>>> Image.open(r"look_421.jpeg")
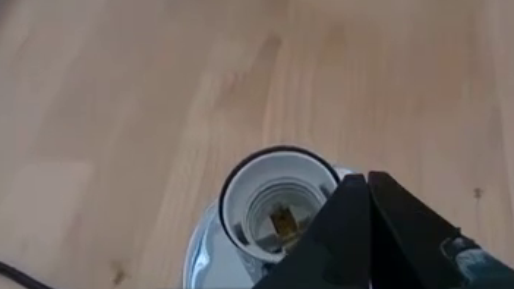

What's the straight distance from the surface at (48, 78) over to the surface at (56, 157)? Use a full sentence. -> Taking depth into account, the surface at (48, 78) and the surface at (56, 157) are 6.0 centimetres apart.
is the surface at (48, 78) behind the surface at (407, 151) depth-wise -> Yes
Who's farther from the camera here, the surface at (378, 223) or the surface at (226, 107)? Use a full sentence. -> When the surface at (378, 223) and the surface at (226, 107) are compared by camera distance, the farther is the surface at (226, 107).
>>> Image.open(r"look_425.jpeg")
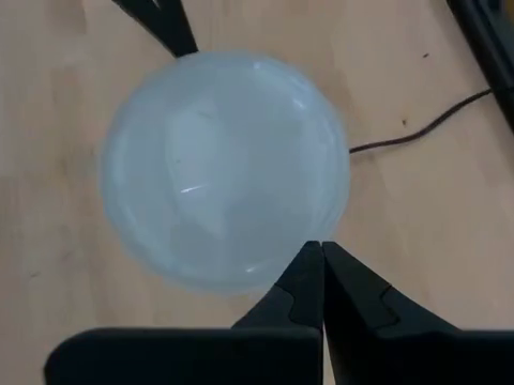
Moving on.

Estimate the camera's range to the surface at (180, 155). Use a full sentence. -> The range from the camera to the surface at (180, 155) is 12.6 centimetres.
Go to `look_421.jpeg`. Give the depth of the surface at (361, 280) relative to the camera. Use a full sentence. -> Relative to the camera, the surface at (361, 280) sits at a depth of 6.1 centimetres.
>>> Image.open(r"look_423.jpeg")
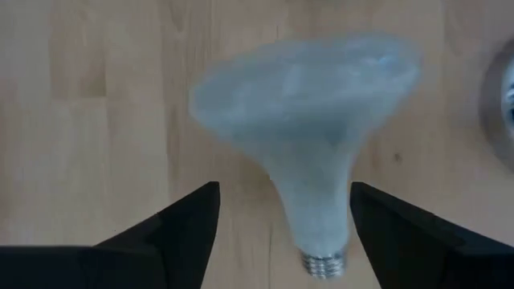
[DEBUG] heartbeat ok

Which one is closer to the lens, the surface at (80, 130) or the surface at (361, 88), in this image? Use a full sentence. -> Comparing how far the surface at (80, 130) and the surface at (361, 88) are from the camera, the nearer is the surface at (361, 88).
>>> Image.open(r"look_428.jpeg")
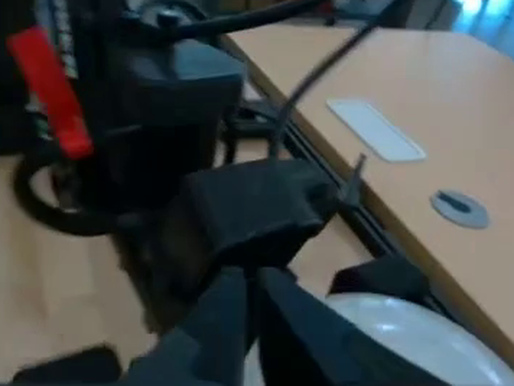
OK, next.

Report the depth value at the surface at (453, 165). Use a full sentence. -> The surface at (453, 165) has a depth from the camera of 72.3 centimetres.
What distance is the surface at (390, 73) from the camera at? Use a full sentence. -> The surface at (390, 73) has a depth from the camera of 97.4 centimetres.
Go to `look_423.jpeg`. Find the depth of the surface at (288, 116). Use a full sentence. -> Relative to the camera, the surface at (288, 116) sits at a depth of 15.5 centimetres.
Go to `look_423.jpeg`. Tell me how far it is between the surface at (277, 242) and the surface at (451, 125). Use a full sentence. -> The Euclidean distance from the surface at (277, 242) to the surface at (451, 125) measures 12.1 centimetres.
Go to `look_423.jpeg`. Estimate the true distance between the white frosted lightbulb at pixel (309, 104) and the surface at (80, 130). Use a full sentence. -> The distance separating the white frosted lightbulb at pixel (309, 104) and the surface at (80, 130) is roughly 15.4 centimetres.
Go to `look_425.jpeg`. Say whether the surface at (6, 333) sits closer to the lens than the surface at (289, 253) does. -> No
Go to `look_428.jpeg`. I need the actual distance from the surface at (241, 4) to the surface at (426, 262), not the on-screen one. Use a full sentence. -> Measured in 3D, the distance from the surface at (241, 4) to the surface at (426, 262) is 193.0 centimetres.
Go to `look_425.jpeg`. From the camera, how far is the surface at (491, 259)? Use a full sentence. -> The surface at (491, 259) lies at roughly 26.6 centimetres from the camera.
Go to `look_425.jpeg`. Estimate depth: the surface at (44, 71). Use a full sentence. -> The distance from the camera to the surface at (44, 71) is 33.7 centimetres.
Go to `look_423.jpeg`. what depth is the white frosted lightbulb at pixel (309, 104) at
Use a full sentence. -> Seen from the camera, the white frosted lightbulb at pixel (309, 104) lies at a depth of 15.3 centimetres.
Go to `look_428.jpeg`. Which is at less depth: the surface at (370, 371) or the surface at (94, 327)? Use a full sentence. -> Of the surface at (370, 371) and the surface at (94, 327), nearest the camera position is the surface at (370, 371).
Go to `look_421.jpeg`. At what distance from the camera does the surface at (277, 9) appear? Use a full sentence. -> The surface at (277, 9) lies at roughly 30.7 centimetres from the camera.
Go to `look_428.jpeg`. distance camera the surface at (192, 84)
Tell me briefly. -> The surface at (192, 84) is at a depth of 20.3 centimetres.
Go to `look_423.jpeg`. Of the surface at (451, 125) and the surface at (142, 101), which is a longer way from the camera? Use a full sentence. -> Of the pair the surface at (451, 125) and the surface at (142, 101), the one farther out is the surface at (142, 101).
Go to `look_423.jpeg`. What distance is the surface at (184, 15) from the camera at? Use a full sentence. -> The surface at (184, 15) lies at roughly 16.8 centimetres from the camera.
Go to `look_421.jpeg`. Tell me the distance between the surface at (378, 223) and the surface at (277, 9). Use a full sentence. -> In the real scene, the surface at (378, 223) and the surface at (277, 9) are separated by 24.8 centimetres, point to point.
